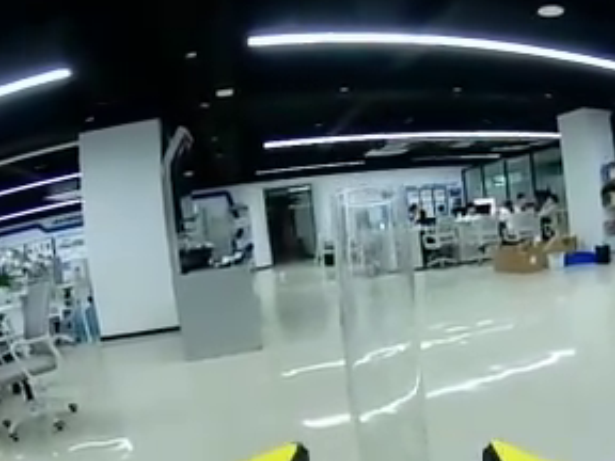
Pick the nearer of the surface at (105, 361) and the surface at (287, 427). Answer: the surface at (287, 427)
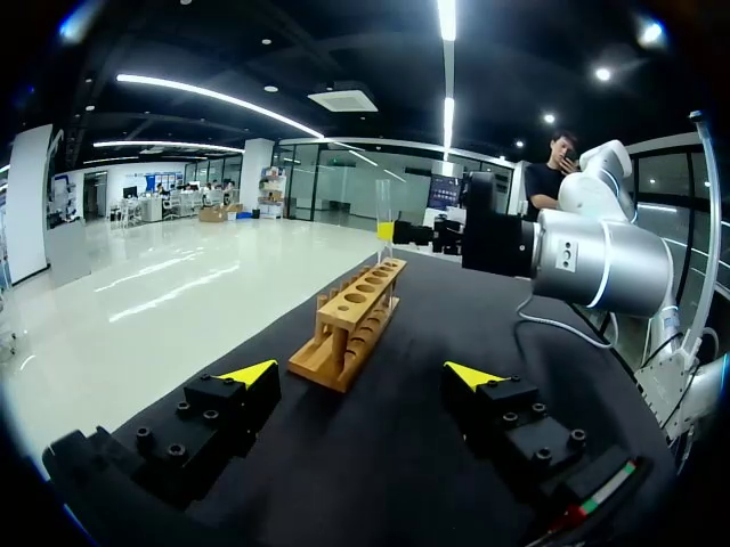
Pick the nearer of the surface at (204, 280) and the surface at (408, 147). Answer: the surface at (204, 280)
